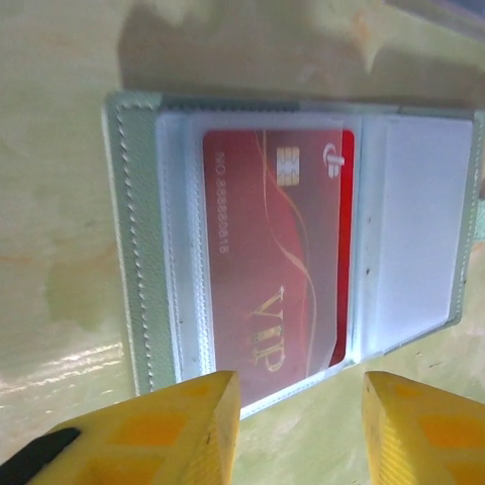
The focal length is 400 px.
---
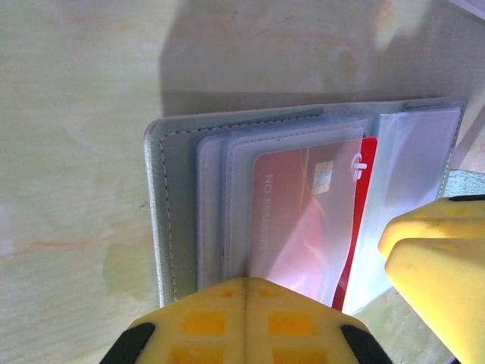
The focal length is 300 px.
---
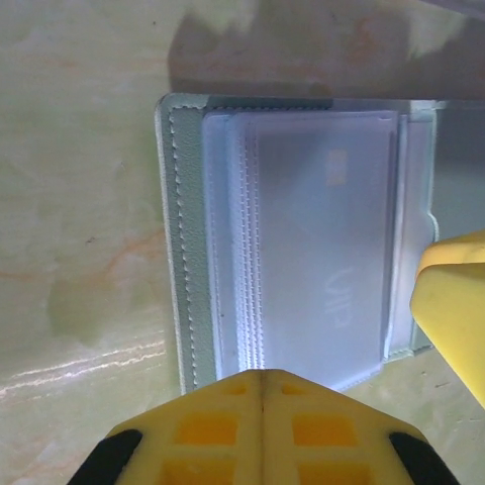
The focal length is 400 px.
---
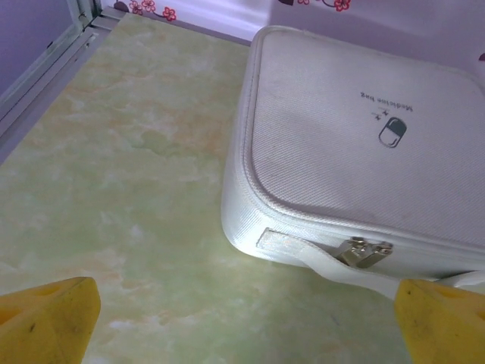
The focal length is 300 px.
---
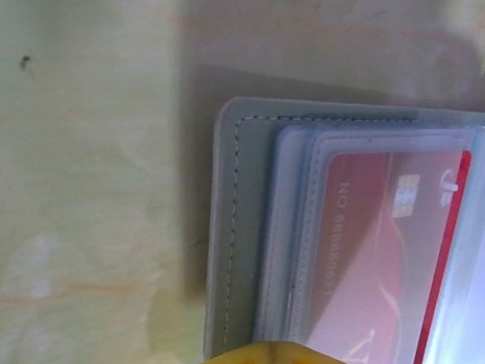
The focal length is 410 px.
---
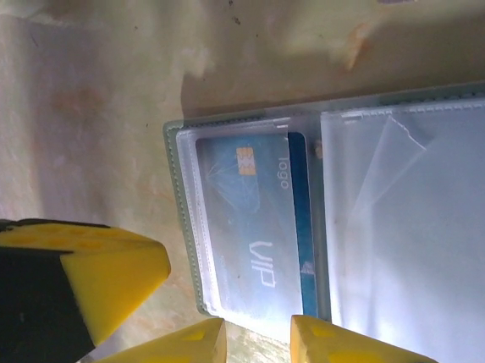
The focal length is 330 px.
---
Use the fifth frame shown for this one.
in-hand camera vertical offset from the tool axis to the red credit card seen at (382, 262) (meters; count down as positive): -0.009
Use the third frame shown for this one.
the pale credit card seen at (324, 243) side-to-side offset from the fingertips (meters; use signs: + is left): -0.019
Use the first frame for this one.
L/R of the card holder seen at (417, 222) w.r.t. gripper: right
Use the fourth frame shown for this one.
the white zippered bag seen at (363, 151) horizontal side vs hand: right
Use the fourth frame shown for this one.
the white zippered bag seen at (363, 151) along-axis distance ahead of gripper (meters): 0.142
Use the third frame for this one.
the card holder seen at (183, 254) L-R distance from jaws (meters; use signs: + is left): 0.022
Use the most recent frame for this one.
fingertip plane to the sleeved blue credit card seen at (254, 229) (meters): 0.050
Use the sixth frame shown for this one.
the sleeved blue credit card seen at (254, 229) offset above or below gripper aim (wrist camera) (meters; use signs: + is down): -0.005
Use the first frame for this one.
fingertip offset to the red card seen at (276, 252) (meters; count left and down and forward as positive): [0.008, -0.010, 0.036]
